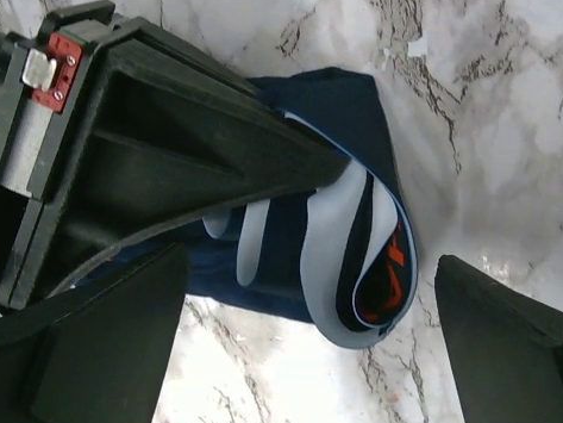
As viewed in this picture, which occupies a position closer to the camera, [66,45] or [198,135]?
[66,45]

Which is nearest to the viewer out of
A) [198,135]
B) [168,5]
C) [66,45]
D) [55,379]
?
[55,379]

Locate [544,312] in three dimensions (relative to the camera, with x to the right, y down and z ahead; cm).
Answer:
(5.2, 2.0, 8.7)

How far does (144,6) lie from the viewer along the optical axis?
0.214 m

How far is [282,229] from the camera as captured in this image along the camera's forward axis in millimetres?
173

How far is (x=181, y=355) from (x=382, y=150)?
18.6 centimetres

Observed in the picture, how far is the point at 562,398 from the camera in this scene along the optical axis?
0.063 metres

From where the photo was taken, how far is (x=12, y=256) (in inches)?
6.04

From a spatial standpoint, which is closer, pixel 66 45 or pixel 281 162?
pixel 66 45

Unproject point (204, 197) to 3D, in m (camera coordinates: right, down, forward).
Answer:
(-0.026, -0.005, 0.160)

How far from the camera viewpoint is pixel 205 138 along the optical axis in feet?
0.492

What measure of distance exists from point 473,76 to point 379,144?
0.120ft

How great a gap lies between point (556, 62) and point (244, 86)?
0.325ft

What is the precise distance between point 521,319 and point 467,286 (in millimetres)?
25

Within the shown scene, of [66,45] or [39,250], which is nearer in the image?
[66,45]

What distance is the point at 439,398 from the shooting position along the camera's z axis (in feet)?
0.610

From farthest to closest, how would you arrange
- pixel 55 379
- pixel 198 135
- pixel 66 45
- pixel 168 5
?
pixel 168 5 > pixel 198 135 > pixel 66 45 > pixel 55 379

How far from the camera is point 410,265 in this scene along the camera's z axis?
0.504 feet

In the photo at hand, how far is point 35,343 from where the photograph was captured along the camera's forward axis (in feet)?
0.261

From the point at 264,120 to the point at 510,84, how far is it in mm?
77

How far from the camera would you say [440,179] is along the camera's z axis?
15.9 centimetres

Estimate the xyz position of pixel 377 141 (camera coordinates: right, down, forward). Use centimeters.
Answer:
(3.3, -2.4, 15.5)

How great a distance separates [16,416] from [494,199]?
0.140 metres
